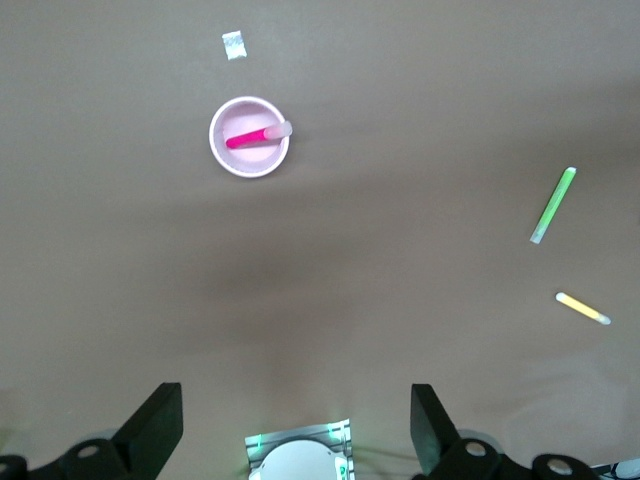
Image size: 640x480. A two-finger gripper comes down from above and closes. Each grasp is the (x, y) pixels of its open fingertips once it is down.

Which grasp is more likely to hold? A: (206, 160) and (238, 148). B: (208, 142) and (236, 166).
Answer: A

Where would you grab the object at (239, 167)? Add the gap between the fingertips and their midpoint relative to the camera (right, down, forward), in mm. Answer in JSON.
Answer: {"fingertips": [[260, 87], [267, 150]], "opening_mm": 72, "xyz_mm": [-71, -150, 465]}

